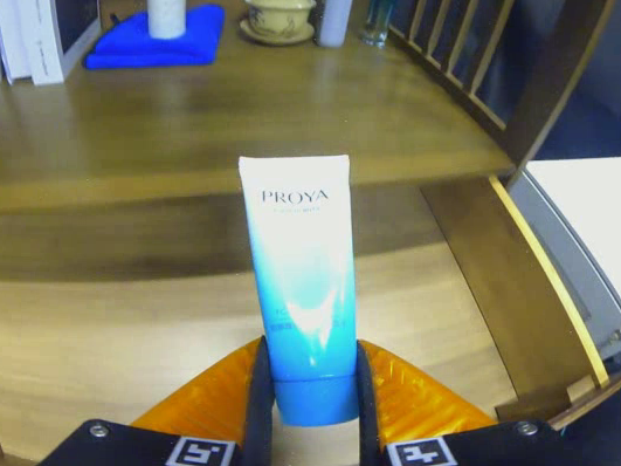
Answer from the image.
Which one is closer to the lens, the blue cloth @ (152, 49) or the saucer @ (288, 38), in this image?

The blue cloth is closer.

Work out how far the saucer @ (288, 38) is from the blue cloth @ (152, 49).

Around 15.1 centimetres.

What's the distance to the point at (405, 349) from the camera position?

Roughly 31.3 centimetres.

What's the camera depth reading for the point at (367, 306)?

The camera is 33.5 centimetres from the point at (367, 306).

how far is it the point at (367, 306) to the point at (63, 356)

About 26.9 centimetres.

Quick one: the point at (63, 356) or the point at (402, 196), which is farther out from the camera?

That would be the point at (402, 196).

